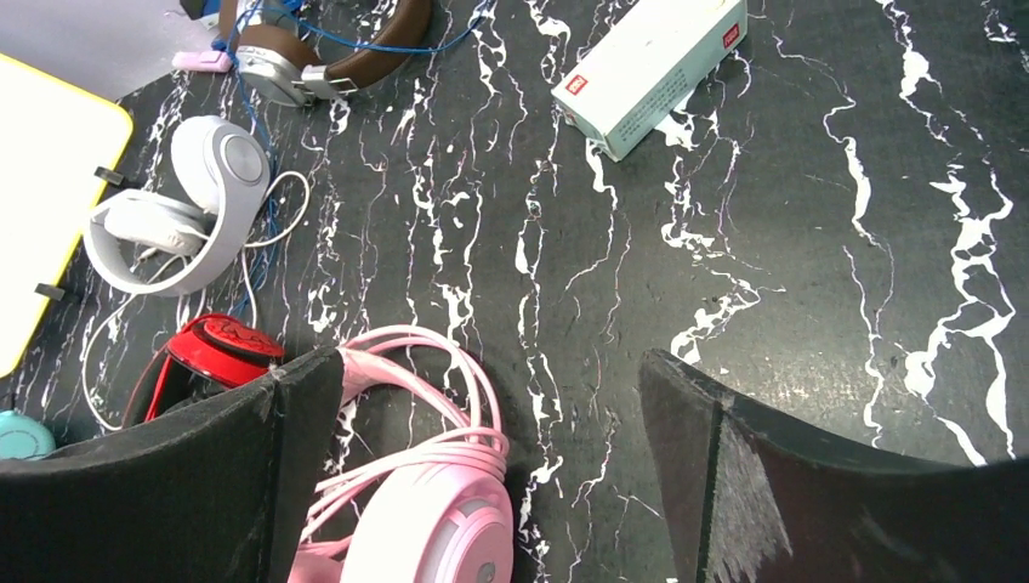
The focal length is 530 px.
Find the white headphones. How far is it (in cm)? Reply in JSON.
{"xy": [220, 160], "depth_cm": 45.6}
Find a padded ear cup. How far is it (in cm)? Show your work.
Pixel: (141, 221)
Endpoints: (149, 246), (162, 204)
Span in the image = √((162 − 149)² + (246 − 204)²) = 44 px
Physical span ≈ 4.1 cm
Depth = focal length × physical span / span in the image = 530 × 4.1 / 44 = 49.4 cm
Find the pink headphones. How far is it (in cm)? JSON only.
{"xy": [433, 533], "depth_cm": 23.2}
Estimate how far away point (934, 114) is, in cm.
26.8
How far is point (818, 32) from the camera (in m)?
0.308
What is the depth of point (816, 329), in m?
0.265
